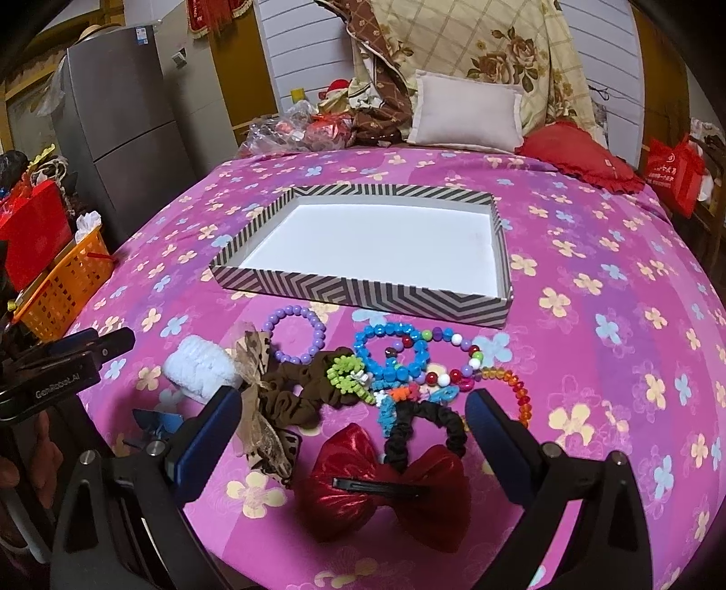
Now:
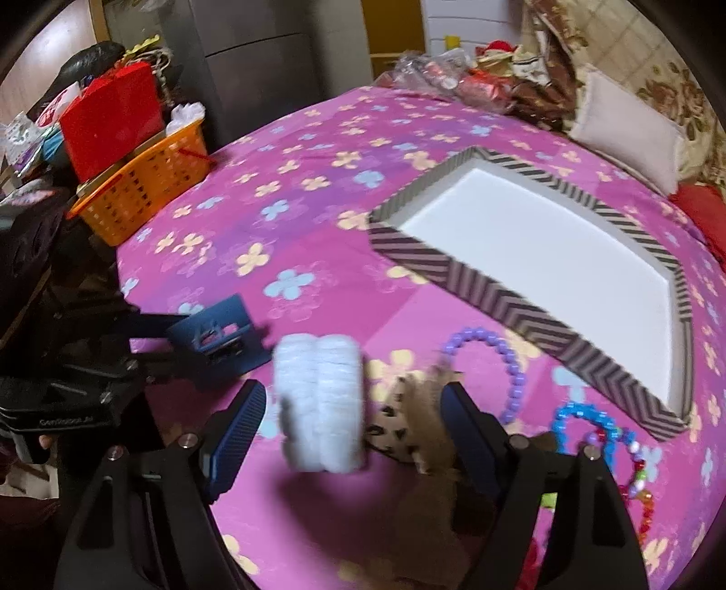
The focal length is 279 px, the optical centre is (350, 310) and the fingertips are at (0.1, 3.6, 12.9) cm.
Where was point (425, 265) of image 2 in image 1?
[248, 283]
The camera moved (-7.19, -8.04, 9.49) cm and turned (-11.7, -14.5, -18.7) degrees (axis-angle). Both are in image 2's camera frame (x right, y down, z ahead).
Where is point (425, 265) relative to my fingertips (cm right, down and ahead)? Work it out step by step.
In image 1: (248, 283)
Lens distortion: too large to triangulate
Depth ~ 20.8 cm
Right of the camera ~ 5.8 cm
Down from the camera ~ -3.5 cm
From the fingertips = (right, down, depth) - fingertips = (5.8, -3.5, 20.8) - (0.1, 3.6, 12.9) = (5.7, -7.1, 7.9) cm
Between the fingers? no
